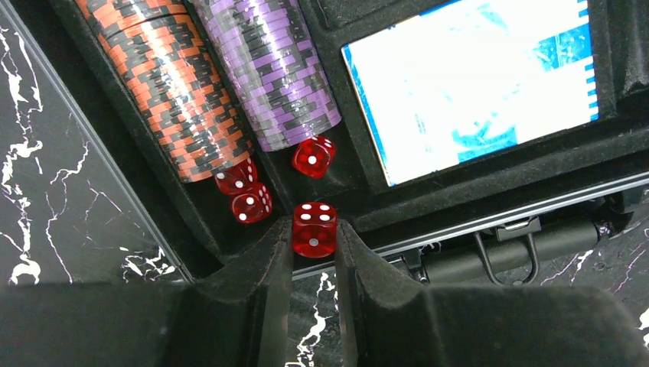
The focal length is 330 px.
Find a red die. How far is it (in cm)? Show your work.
Position in the image: (314, 223)
Edge pixels: (313, 258), (315, 202)
Size in pixels = sqrt((315 - 313)**2 + (258 - 202)**2) = 56 px
Physical size ~ 2.4 cm
Depth = focal length * physical size / size in pixels = 330 * 2.4 / 56 = 14.1 cm
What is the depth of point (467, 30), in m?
0.127
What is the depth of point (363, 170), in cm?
16.7
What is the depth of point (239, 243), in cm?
17.9
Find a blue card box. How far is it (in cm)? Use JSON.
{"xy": [474, 76], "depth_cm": 13.3}
